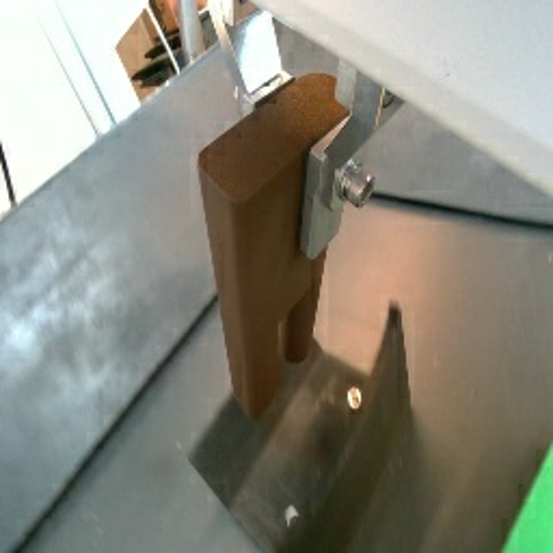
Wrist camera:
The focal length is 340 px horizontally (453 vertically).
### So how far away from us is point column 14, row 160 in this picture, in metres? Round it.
0.43m.

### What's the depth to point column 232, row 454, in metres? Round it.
0.25m.

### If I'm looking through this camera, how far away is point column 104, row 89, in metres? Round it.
0.46m.

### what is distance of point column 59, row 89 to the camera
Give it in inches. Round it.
17in.

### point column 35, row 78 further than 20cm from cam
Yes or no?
Yes.

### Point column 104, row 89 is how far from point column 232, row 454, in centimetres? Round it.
41cm.

